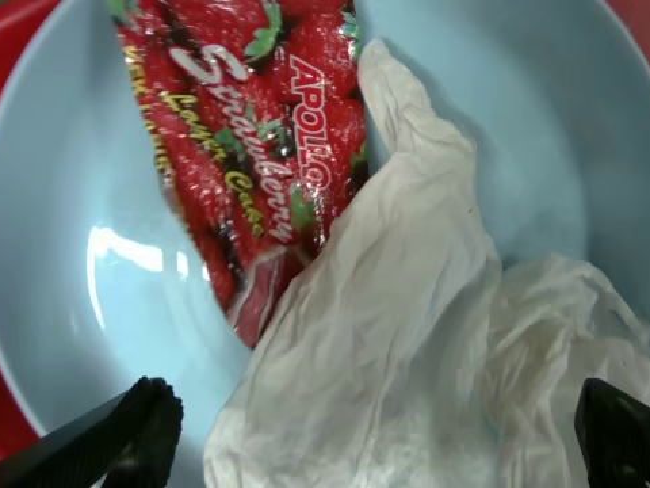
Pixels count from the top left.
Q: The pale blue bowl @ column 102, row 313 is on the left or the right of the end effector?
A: From what I can see, left.
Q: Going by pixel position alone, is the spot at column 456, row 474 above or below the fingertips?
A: In the shot, the spot at column 456, row 474 is below the fingertips.
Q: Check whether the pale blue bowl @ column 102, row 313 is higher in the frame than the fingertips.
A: Yes.
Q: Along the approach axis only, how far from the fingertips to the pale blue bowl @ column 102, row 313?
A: Roughly 3.6 cm.
